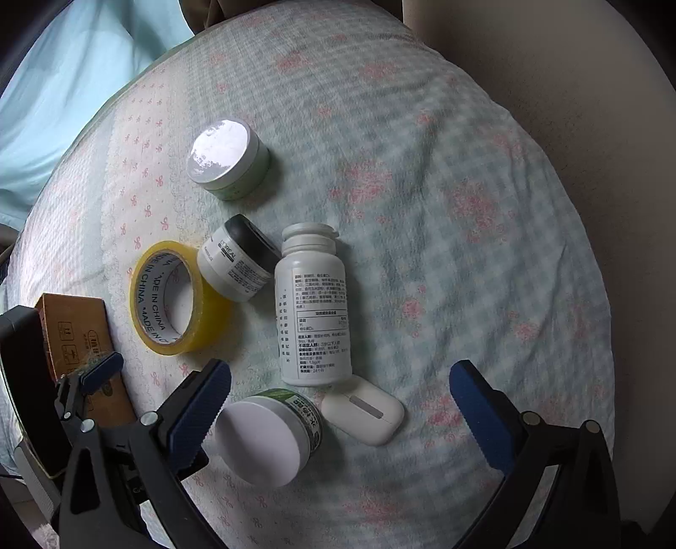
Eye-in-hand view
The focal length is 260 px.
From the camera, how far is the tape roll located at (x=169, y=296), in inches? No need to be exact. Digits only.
9
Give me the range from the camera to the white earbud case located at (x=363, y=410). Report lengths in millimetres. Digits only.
168
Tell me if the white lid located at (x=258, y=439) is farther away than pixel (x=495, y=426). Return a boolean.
True
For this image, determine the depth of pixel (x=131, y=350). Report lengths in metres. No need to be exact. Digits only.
0.22
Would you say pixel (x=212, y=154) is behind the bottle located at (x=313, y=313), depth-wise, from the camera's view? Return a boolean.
True
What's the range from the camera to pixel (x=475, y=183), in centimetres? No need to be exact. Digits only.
19
